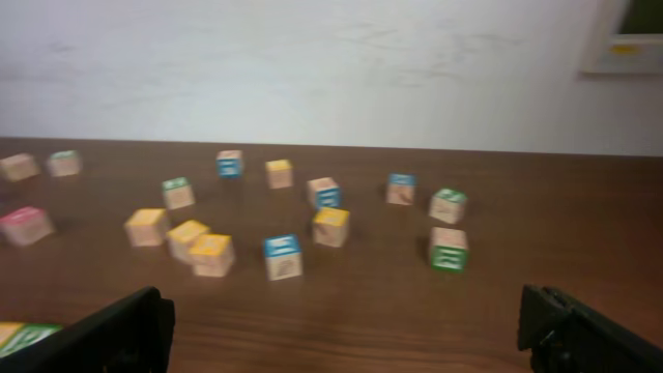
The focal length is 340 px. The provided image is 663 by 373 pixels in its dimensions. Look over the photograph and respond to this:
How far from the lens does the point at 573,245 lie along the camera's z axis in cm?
37.9

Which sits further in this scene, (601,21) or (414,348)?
(601,21)

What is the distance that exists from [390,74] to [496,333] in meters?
0.421

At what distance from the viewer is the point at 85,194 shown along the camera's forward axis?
1.591 feet

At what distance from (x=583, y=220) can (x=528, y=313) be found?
42.6cm

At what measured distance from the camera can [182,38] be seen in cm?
56.4

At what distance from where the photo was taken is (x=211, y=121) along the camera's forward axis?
2.080 feet

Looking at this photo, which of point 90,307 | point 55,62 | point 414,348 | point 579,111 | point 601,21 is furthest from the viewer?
point 55,62

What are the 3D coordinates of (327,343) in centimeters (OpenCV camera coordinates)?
(-0.1, 12.9, 27.4)

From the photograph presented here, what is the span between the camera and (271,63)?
1.874 feet

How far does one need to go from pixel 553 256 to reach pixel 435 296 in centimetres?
15.4

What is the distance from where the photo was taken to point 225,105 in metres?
0.616

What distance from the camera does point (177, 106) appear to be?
0.625 meters

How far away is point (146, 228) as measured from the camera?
1.221 feet

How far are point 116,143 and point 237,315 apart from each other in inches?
20.84

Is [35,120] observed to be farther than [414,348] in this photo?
Yes

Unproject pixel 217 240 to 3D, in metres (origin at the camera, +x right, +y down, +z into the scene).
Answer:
(-0.114, 0.056, 0.342)

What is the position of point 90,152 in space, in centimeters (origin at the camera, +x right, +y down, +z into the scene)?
(-44.0, -6.0, 61.6)

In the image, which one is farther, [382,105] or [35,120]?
[35,120]

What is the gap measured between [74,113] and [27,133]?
129 millimetres

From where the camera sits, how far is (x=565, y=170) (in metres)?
0.539

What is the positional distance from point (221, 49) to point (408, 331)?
1.700ft

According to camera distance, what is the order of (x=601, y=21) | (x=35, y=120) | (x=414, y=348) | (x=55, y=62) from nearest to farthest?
(x=414, y=348), (x=601, y=21), (x=55, y=62), (x=35, y=120)
